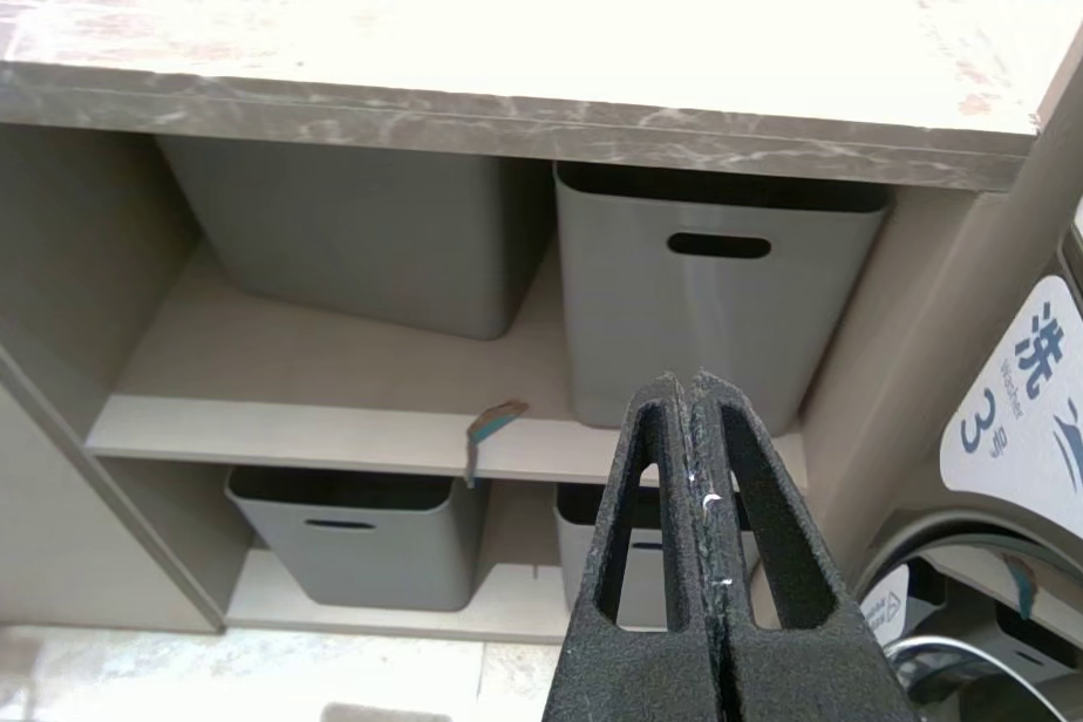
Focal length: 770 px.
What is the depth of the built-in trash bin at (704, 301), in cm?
64.0
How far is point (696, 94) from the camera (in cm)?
40.6
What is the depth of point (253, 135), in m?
0.417
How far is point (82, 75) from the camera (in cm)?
39.0
